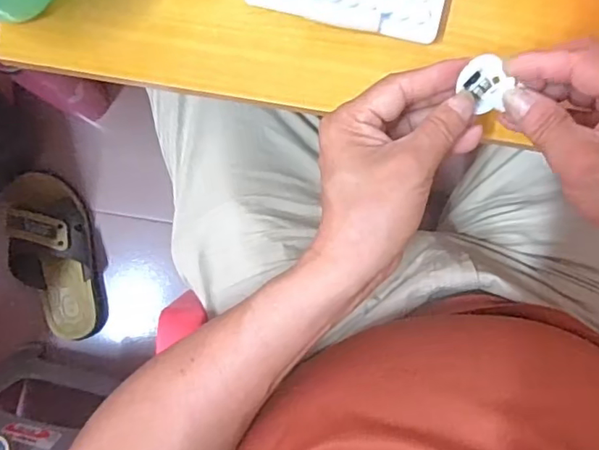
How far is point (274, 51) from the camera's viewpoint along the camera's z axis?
0.383m

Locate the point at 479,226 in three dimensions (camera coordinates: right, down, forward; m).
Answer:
(0.167, 0.002, 0.491)

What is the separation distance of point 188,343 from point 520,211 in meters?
0.305

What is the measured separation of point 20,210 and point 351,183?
69.9cm

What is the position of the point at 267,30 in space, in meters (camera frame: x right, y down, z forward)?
(-0.021, -0.133, 0.384)

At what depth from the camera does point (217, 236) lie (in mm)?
426

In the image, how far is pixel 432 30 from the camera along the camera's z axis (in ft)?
1.203

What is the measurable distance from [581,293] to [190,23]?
1.202 ft

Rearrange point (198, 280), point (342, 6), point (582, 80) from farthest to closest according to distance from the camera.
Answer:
point (198, 280)
point (342, 6)
point (582, 80)

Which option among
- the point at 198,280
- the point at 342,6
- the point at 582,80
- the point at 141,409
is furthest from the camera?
the point at 198,280

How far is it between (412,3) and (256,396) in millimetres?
275

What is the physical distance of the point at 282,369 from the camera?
1.047 ft

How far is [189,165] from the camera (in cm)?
44.4

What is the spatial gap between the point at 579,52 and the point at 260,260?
0.822 ft

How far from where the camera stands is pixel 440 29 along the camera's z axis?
1.225 ft

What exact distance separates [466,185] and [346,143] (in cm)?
25.5

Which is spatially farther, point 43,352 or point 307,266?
point 43,352

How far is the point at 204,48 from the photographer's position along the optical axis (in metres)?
0.384

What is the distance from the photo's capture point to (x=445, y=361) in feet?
1.059

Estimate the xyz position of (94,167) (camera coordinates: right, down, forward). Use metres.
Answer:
(-0.329, -0.090, 0.889)

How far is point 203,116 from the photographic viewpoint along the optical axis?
0.447 m

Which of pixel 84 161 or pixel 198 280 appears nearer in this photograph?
pixel 198 280

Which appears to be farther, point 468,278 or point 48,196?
point 48,196
